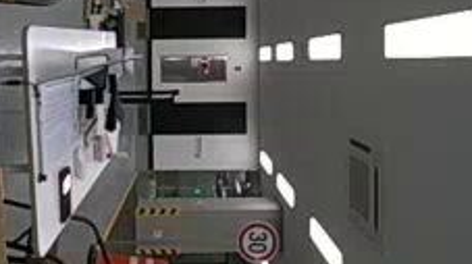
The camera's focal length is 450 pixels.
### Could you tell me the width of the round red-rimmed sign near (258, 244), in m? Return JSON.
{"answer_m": 0.429}

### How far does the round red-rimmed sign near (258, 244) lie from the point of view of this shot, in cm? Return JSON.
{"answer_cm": 485.1}

